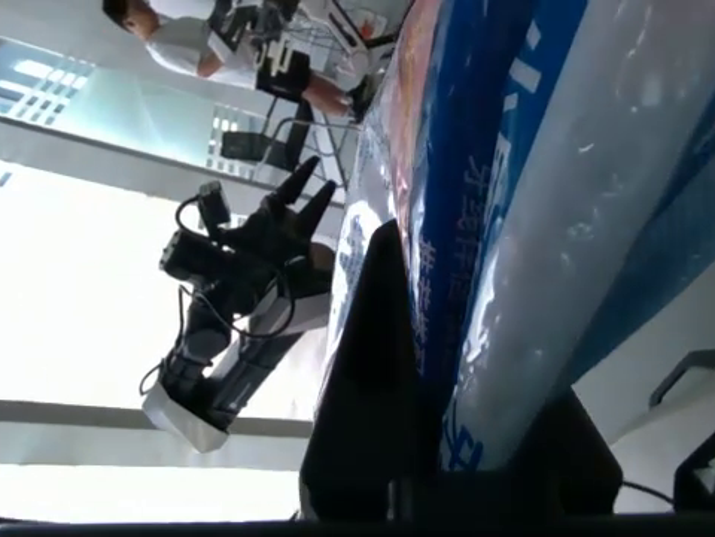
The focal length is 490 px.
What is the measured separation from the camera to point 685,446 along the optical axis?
2.789ft

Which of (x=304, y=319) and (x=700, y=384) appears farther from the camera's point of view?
(x=700, y=384)

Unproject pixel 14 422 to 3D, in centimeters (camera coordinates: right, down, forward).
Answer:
(-107.7, 48.6, 157.3)

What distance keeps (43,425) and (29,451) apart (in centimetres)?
8.2

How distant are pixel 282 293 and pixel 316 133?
132.24 inches

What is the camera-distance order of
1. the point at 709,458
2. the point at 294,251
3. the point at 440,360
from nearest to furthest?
the point at 440,360
the point at 294,251
the point at 709,458

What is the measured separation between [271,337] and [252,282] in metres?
0.074

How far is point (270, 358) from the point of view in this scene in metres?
0.656

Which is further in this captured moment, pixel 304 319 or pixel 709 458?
pixel 709 458

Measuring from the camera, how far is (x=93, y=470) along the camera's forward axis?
161.7cm

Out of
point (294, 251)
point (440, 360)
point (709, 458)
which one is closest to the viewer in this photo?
point (440, 360)

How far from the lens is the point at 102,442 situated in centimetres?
164.9

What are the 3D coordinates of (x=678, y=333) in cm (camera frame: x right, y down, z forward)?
(65.9, 13.3, 96.3)

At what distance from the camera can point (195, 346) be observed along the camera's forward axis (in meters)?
0.637

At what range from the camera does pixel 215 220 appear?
57.5cm

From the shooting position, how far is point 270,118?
11.550 ft

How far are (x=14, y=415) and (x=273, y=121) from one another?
99.58 inches

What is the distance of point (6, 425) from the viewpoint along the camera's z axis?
1567mm

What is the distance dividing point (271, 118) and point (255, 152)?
30.8 centimetres

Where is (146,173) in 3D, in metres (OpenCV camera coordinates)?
(-1.203, -0.545, 2.844)

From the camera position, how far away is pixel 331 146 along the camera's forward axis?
148.17 inches

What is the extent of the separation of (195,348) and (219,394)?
0.295 feet

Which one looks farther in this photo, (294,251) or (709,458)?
(709,458)
